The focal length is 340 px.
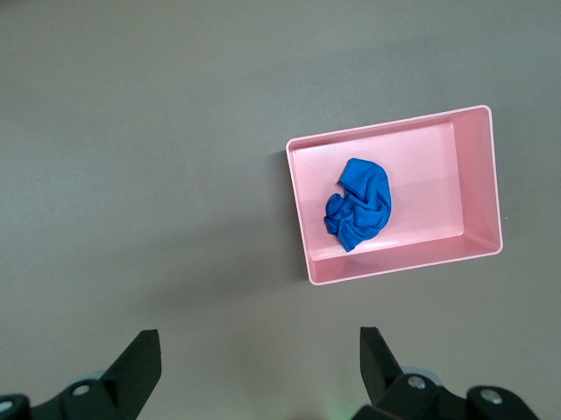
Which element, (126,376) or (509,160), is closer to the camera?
(126,376)

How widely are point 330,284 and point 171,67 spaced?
0.496 m

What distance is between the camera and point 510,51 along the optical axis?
59.0cm

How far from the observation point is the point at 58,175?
0.629 m

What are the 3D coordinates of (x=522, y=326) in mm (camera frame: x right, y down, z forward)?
(481, 232, 672)

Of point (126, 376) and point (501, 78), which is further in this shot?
point (501, 78)

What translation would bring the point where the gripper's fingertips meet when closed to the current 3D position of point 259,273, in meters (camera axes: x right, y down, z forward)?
(-0.035, 0.061, 0.494)

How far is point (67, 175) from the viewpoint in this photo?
0.629 metres

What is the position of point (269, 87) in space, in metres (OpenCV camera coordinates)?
(-0.023, -0.220, 0.602)

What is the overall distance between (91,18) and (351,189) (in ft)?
1.785

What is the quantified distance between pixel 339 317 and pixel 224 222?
293mm

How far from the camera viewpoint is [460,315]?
669 millimetres

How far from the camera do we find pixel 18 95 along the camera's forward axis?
1.991 feet

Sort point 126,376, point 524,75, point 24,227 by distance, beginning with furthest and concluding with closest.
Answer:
point 24,227
point 524,75
point 126,376

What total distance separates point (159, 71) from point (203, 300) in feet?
1.428

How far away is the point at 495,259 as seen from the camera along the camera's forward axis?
0.650 m

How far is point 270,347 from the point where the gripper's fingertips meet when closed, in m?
0.561

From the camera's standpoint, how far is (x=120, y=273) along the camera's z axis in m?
0.659

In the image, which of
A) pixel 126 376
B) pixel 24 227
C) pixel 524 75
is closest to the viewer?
pixel 126 376

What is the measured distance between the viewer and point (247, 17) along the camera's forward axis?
584 mm

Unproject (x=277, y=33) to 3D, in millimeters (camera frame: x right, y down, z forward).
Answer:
(-9, -310, 588)

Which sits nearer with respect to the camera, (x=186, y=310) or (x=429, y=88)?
(x=429, y=88)

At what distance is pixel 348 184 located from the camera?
609 millimetres

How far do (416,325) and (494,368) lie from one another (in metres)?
0.193

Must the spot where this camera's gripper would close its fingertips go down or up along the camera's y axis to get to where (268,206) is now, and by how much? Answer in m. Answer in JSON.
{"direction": "up", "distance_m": 0.068}

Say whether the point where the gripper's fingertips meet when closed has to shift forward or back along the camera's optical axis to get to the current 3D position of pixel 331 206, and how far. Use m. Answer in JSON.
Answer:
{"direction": "forward", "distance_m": 0.460}

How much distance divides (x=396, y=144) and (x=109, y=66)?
53.6 cm
